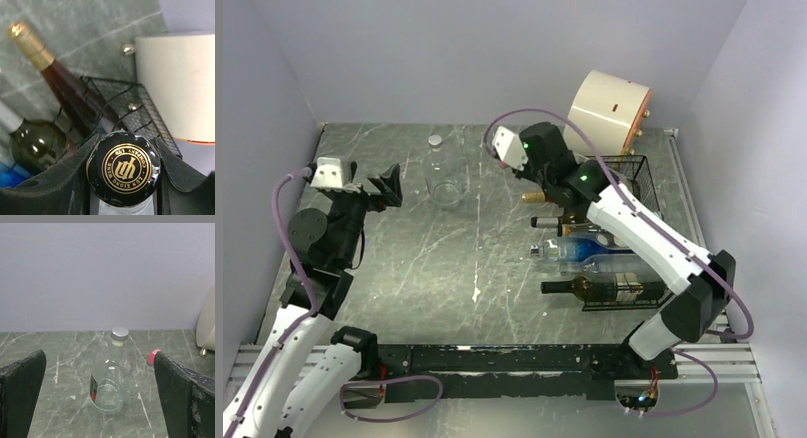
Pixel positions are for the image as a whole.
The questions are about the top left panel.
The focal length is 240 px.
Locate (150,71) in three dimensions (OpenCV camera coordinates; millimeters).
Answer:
(74, -62, 398)

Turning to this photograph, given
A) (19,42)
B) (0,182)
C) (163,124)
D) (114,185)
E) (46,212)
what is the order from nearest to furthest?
(46,212) → (114,185) → (19,42) → (0,182) → (163,124)

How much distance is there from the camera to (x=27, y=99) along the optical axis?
379 millimetres

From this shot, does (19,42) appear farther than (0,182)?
No

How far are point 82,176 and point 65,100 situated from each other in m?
0.277

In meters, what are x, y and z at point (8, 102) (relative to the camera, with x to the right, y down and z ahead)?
(-0.142, -0.007, 0.362)

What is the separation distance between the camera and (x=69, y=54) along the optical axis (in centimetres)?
40.8

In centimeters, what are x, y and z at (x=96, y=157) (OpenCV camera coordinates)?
(-0.4, 2.1, 10.1)

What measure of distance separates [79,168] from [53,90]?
279 millimetres

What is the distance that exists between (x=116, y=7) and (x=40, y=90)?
214 mm

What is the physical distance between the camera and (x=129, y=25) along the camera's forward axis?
482mm

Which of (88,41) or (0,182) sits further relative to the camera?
(88,41)

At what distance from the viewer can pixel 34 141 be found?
322mm

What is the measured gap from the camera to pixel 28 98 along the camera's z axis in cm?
37.9

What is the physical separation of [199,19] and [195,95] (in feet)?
0.767

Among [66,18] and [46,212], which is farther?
[66,18]

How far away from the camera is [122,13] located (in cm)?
46.4

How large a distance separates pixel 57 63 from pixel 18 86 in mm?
74

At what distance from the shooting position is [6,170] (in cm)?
34.9

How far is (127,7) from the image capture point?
0.470m

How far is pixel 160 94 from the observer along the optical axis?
38.7cm

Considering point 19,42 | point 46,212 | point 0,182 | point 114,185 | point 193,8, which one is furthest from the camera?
point 193,8
